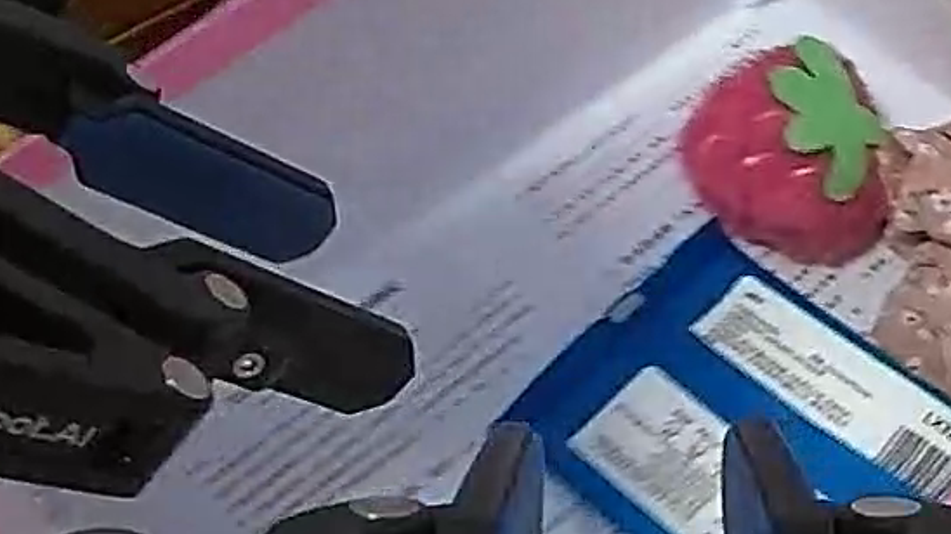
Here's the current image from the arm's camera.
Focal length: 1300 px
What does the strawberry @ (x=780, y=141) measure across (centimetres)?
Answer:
5.3cm.
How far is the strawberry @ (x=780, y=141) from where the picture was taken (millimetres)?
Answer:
354mm.
